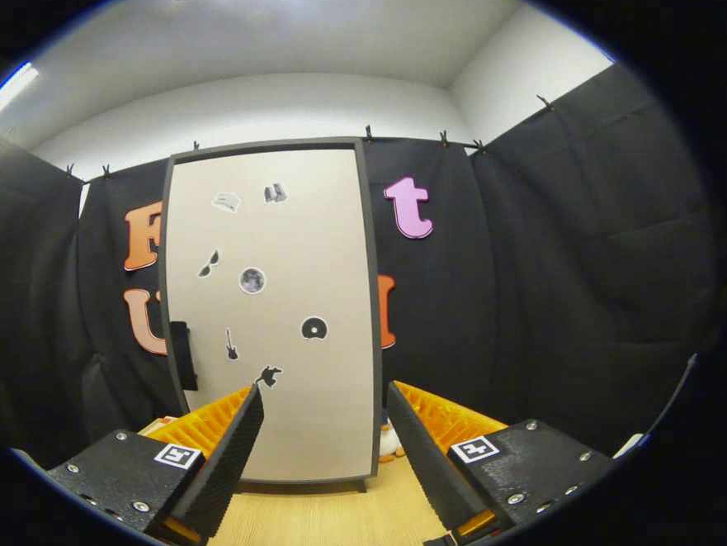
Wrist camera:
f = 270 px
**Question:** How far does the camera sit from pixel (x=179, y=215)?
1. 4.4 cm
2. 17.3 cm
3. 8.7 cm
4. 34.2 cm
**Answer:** 4.

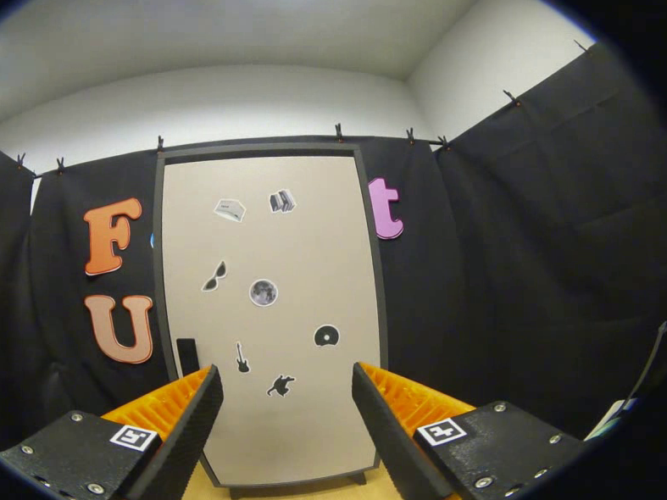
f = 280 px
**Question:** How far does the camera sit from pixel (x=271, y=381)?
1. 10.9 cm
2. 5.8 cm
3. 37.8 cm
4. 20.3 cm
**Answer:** 3.

